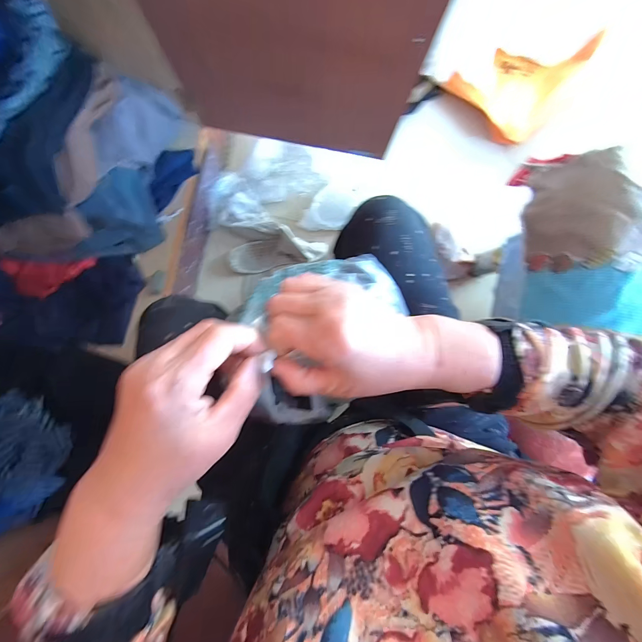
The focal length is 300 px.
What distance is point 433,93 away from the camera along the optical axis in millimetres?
849

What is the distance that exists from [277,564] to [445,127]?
1.05 m

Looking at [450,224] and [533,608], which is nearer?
[533,608]

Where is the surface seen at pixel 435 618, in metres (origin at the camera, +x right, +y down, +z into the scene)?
(0.067, 0.172, 0.173)

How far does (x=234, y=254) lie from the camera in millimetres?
787

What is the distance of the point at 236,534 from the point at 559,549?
0.33m

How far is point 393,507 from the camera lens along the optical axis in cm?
23.2

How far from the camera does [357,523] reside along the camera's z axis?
0.23 m

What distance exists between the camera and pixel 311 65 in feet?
1.59

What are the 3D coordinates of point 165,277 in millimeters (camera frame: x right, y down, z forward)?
(-339, -96, 653)

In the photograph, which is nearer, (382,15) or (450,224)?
(382,15)

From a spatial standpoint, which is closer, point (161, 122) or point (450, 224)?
point (161, 122)

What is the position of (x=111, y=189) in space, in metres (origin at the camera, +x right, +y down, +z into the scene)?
(-0.376, -0.236, 0.536)

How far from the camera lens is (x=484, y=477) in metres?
0.22

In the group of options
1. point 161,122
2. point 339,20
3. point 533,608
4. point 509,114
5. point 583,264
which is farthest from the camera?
point 509,114

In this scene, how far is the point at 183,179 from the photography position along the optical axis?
63.7 cm

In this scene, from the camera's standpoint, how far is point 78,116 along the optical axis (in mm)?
479

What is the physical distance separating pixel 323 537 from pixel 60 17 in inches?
29.25

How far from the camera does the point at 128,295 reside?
2.077ft

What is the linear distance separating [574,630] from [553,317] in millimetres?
401

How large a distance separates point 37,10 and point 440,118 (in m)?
0.87

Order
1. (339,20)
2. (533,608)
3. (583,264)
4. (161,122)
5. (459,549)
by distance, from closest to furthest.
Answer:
(533,608) < (459,549) < (583,264) < (339,20) < (161,122)

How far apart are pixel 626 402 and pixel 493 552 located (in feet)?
0.47
